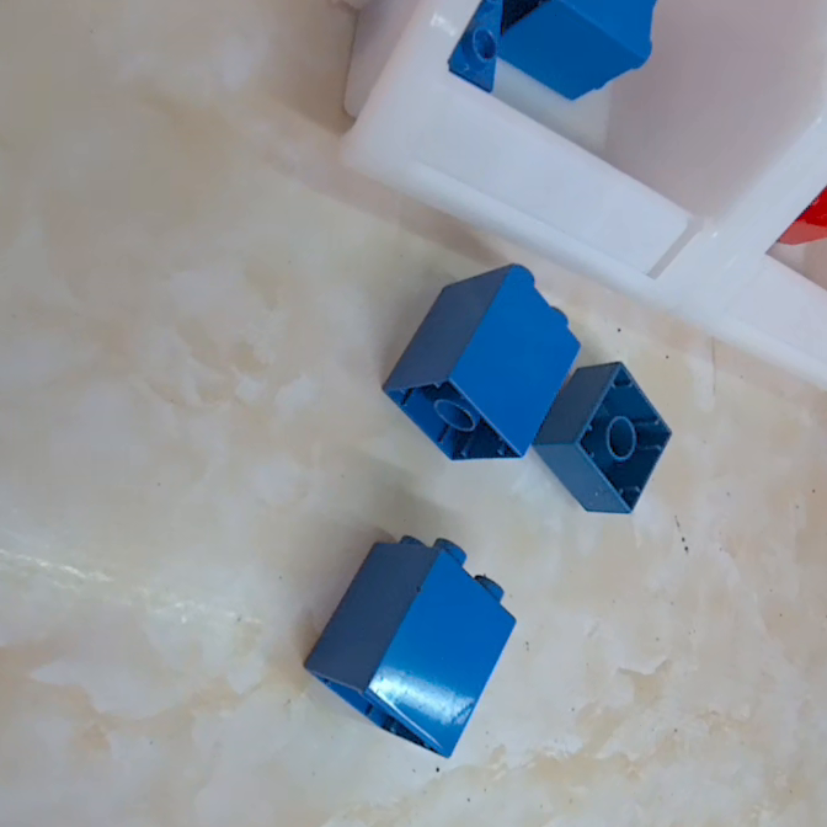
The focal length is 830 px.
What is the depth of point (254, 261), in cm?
21.1
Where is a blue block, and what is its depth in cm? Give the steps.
Pixel: (410, 646)
Edges: (372, 719), (464, 559)
Apparent span = sqrt((464 - 372)**2 + (719 - 559)**2) = 185 px
Physical span ~ 4.2 cm
Depth = focal length * physical span / apparent span = 830 * 4.2 / 185 = 18.8 cm
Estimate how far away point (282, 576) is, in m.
0.213
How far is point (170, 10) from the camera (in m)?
0.201
